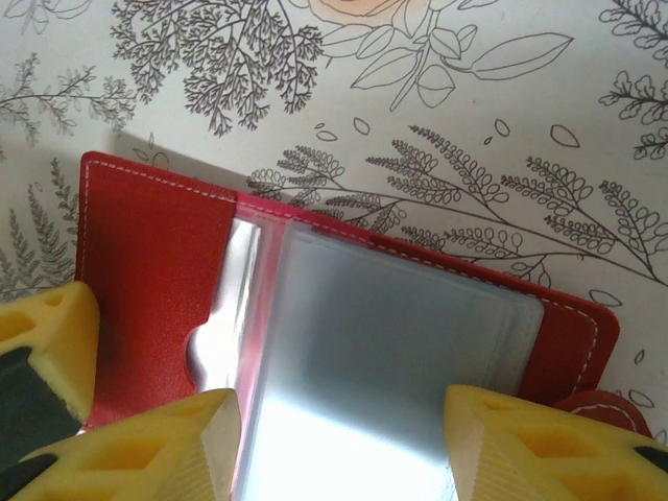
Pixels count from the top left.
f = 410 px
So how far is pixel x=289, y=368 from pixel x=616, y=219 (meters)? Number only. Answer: 0.086
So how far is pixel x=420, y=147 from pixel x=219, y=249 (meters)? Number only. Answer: 0.064
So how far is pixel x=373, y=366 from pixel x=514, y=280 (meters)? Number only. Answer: 0.040
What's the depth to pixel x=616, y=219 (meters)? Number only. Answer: 0.087
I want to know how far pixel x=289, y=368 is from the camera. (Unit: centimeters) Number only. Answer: 11.0
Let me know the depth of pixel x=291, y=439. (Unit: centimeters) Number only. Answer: 11.3
